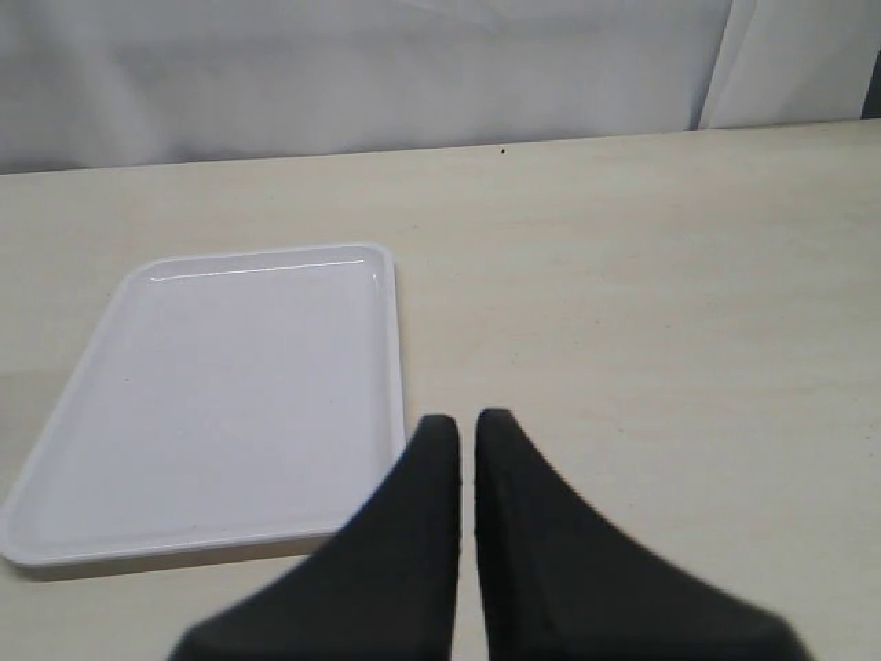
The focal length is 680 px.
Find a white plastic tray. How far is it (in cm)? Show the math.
Position in the image: (227, 413)
Edges: (52, 416), (400, 388)
Apparent span = √((400 − 52)² + (416 − 388)²) = 349 px
Physical span ≈ 19.6 cm
Depth = focal length × physical span / apparent span = 680 × 19.6 / 349 = 38.2 cm
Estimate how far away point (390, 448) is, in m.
0.360
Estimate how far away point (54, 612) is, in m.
0.300
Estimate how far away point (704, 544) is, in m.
0.308
